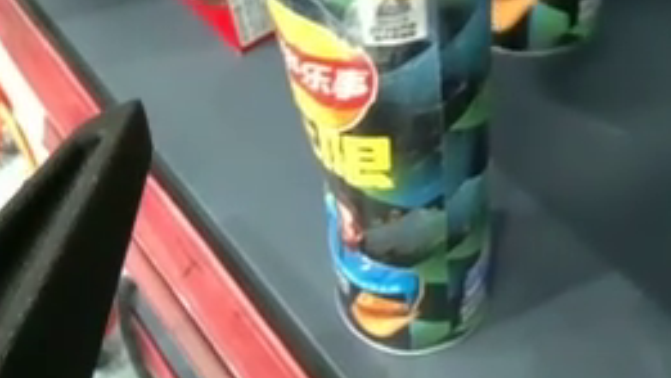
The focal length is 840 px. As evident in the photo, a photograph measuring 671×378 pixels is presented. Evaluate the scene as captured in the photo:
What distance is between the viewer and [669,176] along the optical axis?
390 millimetres

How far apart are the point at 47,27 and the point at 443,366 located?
31.8 centimetres

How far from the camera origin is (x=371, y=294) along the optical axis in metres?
0.325

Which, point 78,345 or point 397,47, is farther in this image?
point 397,47

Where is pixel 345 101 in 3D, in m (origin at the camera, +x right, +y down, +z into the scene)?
(0.003, -0.025, 0.237)

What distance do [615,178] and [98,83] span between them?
28.1cm

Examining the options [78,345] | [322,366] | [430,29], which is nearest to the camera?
[78,345]

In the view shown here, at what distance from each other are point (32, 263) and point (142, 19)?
0.430 metres

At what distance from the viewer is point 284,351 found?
0.370m

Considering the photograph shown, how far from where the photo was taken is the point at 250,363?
0.394 m

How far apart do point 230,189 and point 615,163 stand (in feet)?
0.614

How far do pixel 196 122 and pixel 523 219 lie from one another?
0.177 m

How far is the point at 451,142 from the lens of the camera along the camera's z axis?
0.253 meters

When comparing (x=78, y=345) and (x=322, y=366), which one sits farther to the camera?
(x=322, y=366)

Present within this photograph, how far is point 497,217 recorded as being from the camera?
0.391 meters

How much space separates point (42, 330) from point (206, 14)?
1.349 feet

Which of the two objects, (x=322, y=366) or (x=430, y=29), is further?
(x=322, y=366)

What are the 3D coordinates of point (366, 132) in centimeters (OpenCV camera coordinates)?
(0.9, -1.7, 24.5)

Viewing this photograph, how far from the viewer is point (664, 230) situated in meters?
0.375

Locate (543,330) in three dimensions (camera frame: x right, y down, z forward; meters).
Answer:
(0.089, 0.060, 0.356)

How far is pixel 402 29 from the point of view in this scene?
8.38 inches

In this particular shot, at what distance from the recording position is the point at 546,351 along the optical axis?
0.351 m

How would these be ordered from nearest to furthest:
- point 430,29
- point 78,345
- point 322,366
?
point 78,345 → point 430,29 → point 322,366
